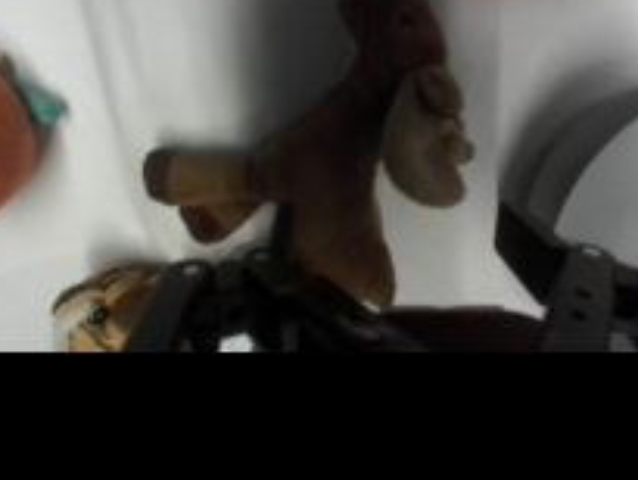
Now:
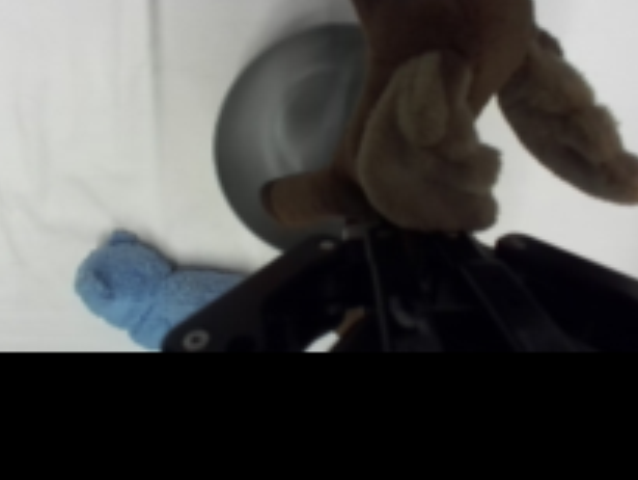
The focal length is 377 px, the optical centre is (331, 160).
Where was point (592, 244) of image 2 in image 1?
out of view
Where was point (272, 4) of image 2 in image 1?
[540, 56]
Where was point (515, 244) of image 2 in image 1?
on the gripper
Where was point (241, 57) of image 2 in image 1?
[502, 131]
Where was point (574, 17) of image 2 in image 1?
out of view
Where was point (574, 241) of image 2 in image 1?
out of view
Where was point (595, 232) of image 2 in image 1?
out of view
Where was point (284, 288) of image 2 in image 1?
on the gripper
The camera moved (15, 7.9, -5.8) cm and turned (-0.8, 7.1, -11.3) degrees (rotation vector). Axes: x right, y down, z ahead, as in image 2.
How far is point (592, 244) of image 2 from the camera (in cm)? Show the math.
Same point in image 1: out of view, so can't triangulate
Estimated depth ≈ 37.8 cm
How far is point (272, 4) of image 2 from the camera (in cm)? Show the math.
Same point in image 1: (540, 56)
Lens distortion: small
Corrected for the turn = (540, 56) rotated by (0.8, -7.1, 11.3) degrees = (499, 93)
Parallax in x = 499 − 272 = 227 px
Pixels from centre = 499 − 331 = 168 px
Depth = (focal length × move right − pixels from centre × move ahead) ÷ parallax = (377 × 15 − 168 × (-5.8)) ÷ 227 = (5655 − (-974.4)) ÷ 227 = 6629.4 ÷ 227 = 29.2 cm
